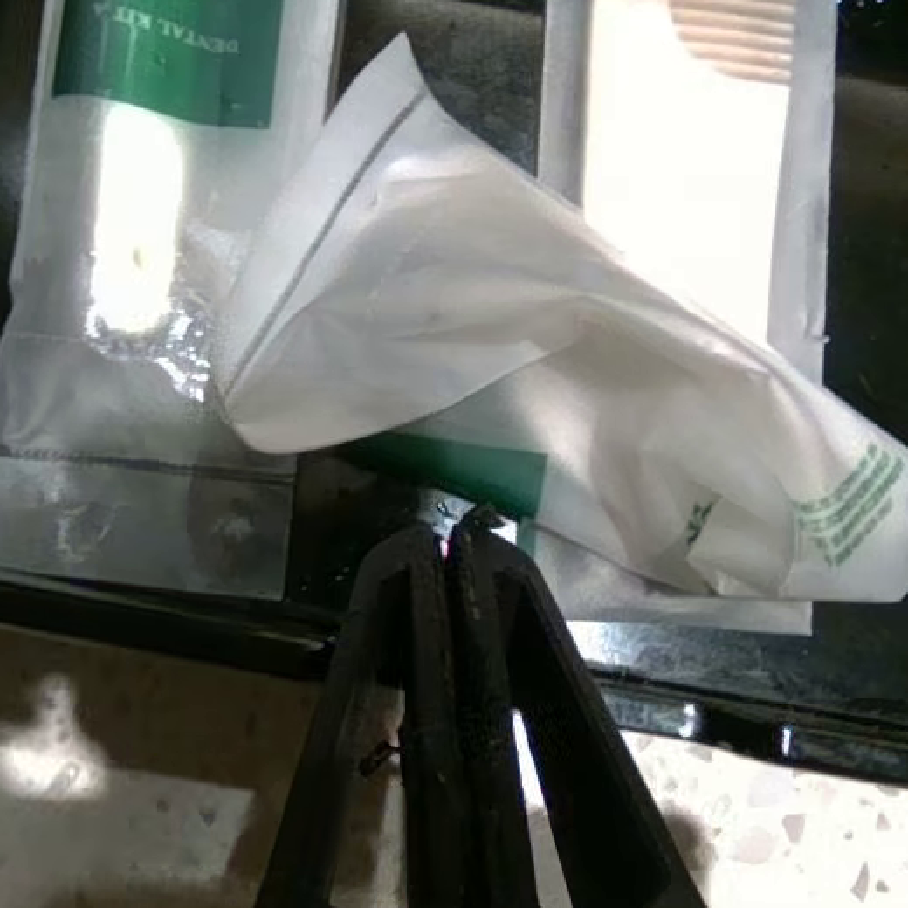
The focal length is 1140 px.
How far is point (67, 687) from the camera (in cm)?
16.1
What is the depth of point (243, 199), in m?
0.144
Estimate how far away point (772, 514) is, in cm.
12.6
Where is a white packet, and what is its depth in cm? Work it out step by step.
Pixel: (430, 294)
Endpoints: (278, 203), (768, 597)
Apparent size = √((768 - 278)² + (597 - 203)²) = 629 px
Physical size ≈ 7.3 cm
Distance from the camera = focal length · physical size / apparent size = 1140 · 7.3 / 629 = 13.2 cm
